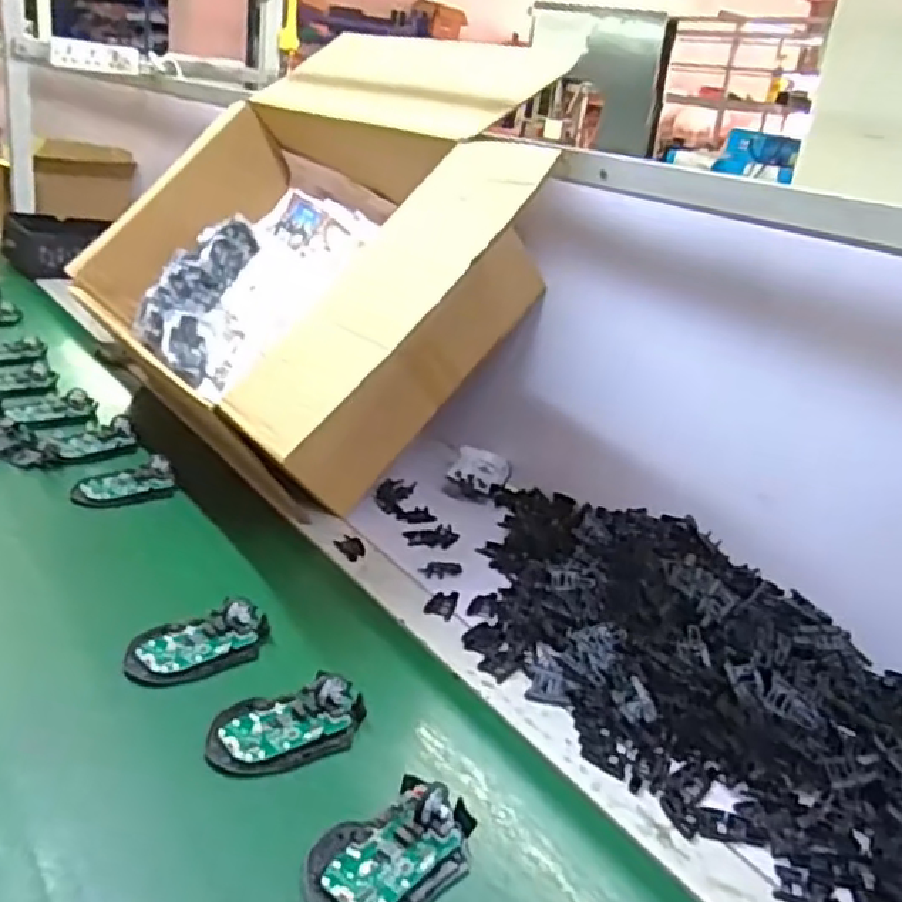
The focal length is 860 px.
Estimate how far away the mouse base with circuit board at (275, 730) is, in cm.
60.5
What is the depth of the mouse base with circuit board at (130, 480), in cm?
90.9
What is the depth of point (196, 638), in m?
0.662
